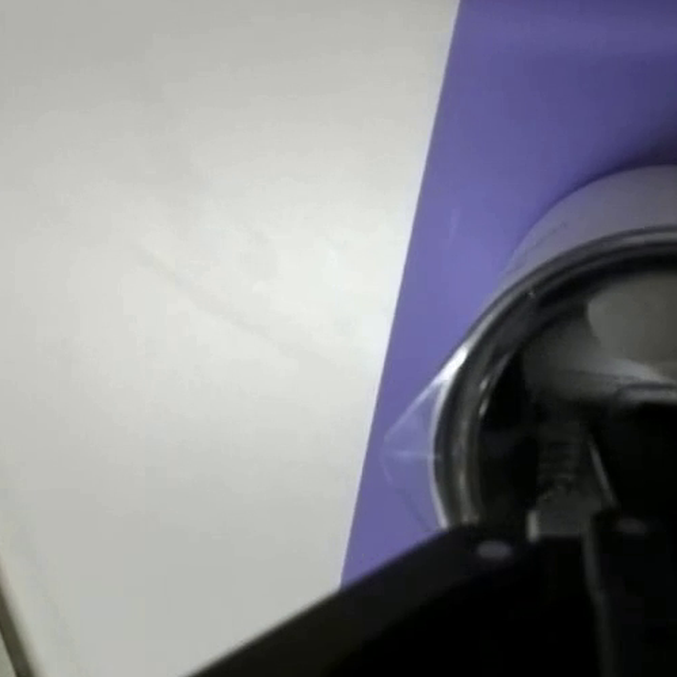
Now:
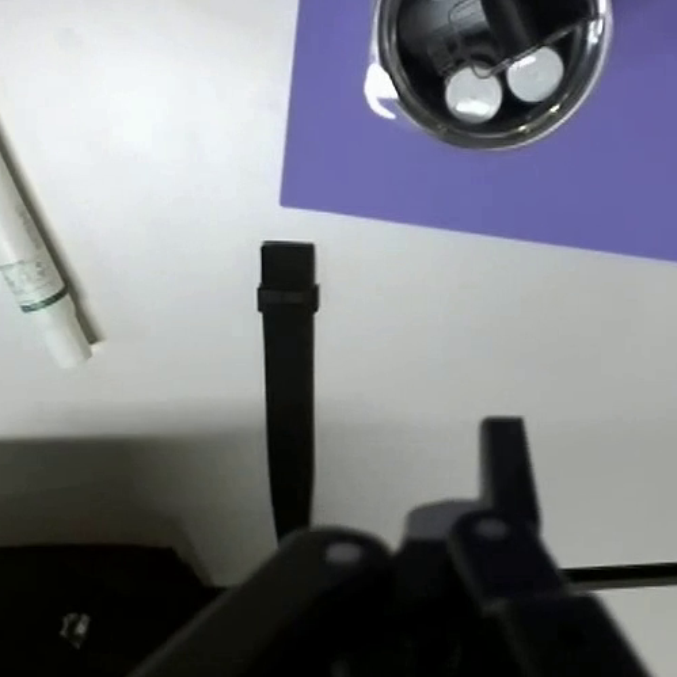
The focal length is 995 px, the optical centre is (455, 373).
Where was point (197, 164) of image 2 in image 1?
[220, 542]
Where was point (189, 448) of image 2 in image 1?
out of view
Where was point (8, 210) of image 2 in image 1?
out of view
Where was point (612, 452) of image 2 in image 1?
out of view
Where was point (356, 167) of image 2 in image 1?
hidden
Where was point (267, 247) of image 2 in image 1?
hidden
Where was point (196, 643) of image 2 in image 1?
on the gripper
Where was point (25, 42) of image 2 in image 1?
out of view
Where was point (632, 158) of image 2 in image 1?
out of view
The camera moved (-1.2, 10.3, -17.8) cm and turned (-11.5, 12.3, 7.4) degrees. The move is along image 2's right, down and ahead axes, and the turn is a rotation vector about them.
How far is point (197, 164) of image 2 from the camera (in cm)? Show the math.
Match in image 1: (220, 542)
Lens distortion: small
Corrected for the turn = (220, 542) rotated by (11.5, -12.3, -7.4) degrees = (-2, 390)
Parallax in y = 390 − 164 = 226 px
Pixels from centre = 390 − 373 = 17 px
Depth = (focal length × move down − pixels from centre × move ahead) ÷ parallax = (995 × 10.3 − 17 × (-17.8)) ÷ 226 = (10248.5 − (-302.6)) ÷ 226 = 10551.1 ÷ 226 = 46.7 cm
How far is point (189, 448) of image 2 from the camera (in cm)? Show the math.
Match in image 1: out of view, so can't triangulate
Depth ≈ 54.4 cm
